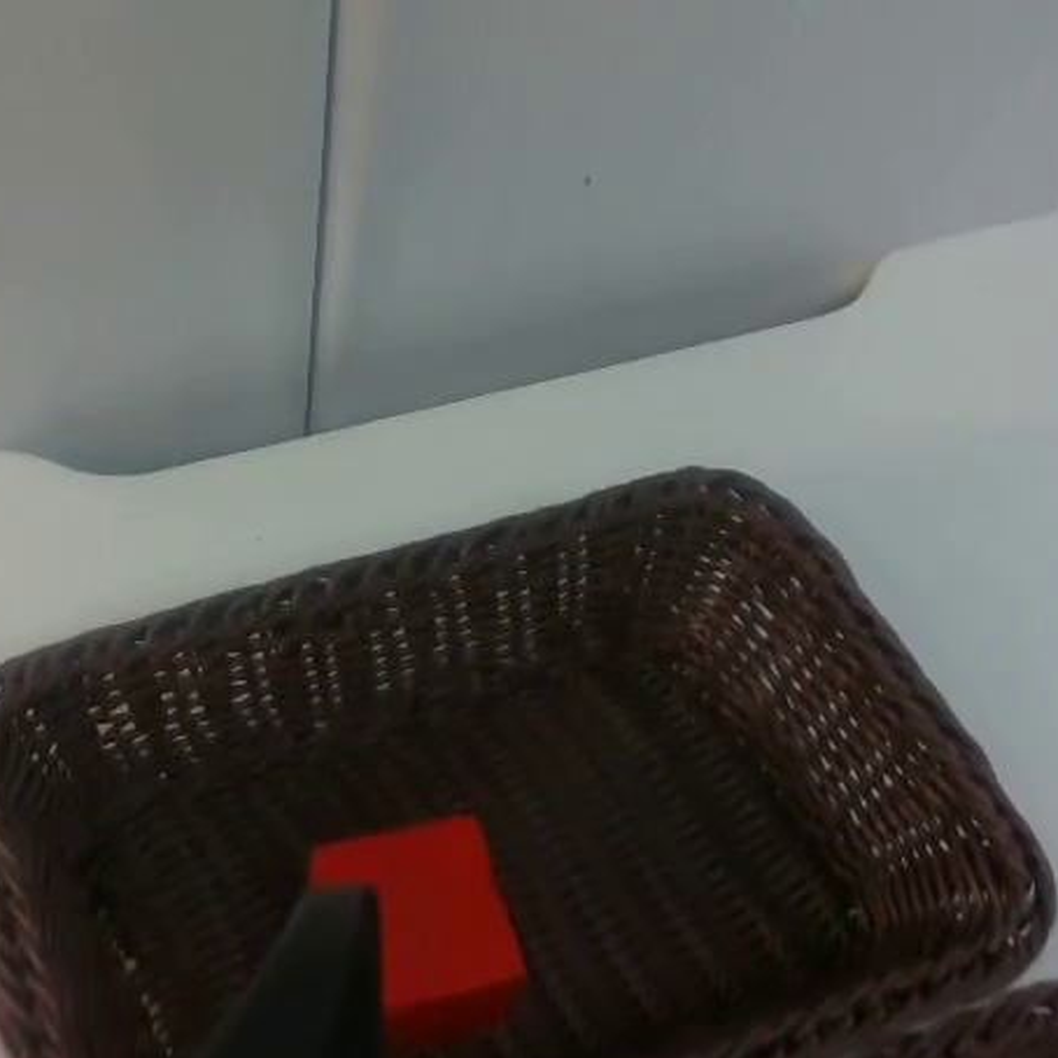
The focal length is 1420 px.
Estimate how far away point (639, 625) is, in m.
0.513
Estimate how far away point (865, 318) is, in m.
0.650
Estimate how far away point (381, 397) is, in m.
0.624
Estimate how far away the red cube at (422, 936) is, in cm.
41.4
